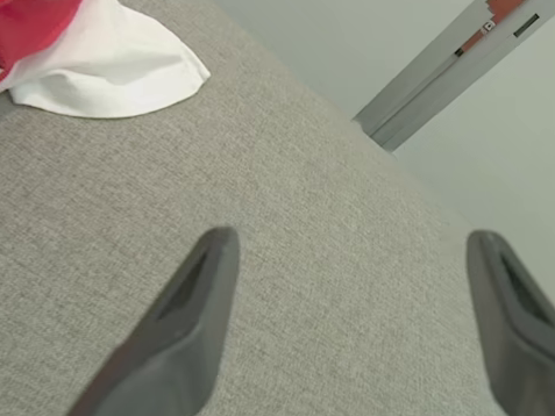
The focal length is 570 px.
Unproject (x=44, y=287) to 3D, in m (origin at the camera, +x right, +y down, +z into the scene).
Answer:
(-0.078, 0.027, 0.197)

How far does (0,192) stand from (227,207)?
3.93 inches

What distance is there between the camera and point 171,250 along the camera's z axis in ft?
0.784

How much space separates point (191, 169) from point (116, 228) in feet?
0.193

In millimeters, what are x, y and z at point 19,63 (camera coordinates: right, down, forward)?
(-99, -56, 228)

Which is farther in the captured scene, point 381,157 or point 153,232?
point 381,157

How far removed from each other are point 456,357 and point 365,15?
50.3 centimetres

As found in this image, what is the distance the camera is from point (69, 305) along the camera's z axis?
0.651 ft

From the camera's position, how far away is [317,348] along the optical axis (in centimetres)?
25.6

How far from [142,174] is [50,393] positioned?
10.5 cm

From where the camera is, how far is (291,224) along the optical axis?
0.298m

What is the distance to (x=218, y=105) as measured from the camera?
325 millimetres

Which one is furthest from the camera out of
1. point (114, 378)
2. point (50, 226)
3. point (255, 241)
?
point (255, 241)

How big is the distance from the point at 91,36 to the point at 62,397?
0.489 ft

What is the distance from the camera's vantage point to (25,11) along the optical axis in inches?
7.63

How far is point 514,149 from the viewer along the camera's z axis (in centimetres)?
75.8

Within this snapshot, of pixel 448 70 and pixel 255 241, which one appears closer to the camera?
pixel 255 241

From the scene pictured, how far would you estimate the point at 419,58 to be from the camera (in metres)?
0.719

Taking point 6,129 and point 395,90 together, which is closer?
point 6,129

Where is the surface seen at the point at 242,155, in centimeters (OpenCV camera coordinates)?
(-1.8, -2.9, 31.0)

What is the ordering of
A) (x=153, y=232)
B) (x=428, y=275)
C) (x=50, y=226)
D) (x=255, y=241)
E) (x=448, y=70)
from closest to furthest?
(x=50, y=226)
(x=153, y=232)
(x=255, y=241)
(x=428, y=275)
(x=448, y=70)

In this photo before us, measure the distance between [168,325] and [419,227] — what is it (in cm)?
34.2

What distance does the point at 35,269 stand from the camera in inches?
7.84
